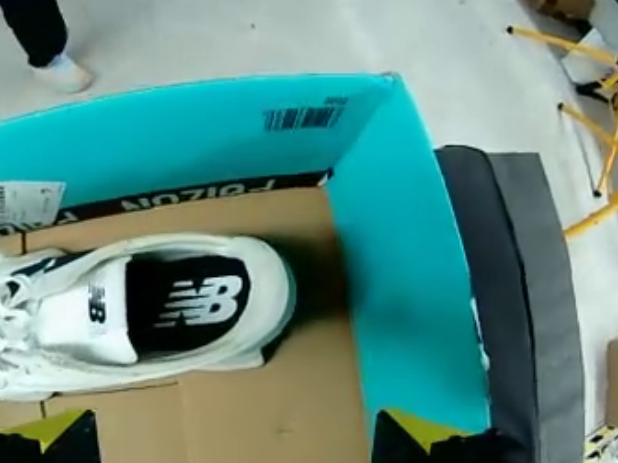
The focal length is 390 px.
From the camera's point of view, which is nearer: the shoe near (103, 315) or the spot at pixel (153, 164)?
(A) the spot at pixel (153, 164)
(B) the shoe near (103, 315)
B
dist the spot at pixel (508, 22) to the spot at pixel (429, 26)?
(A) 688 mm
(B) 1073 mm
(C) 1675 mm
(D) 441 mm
A
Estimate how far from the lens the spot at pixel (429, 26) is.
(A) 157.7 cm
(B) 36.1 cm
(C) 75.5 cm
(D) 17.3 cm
A
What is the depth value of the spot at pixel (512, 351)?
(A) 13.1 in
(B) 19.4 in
A
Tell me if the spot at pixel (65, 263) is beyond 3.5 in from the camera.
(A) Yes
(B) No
A
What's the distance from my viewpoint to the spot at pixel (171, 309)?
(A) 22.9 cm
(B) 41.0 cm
A
